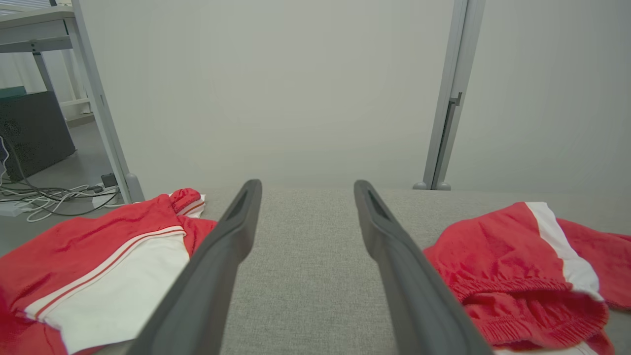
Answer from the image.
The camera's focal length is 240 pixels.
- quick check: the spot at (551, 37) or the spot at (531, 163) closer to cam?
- The closer one is the spot at (551, 37).
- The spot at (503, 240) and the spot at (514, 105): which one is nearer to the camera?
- The spot at (503, 240) is nearer the lens.
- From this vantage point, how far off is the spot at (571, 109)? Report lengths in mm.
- Somewhere near 601 mm.
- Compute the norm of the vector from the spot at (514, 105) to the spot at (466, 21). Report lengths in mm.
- About 254 mm.
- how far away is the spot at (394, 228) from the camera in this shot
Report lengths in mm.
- It's about 78 mm away.
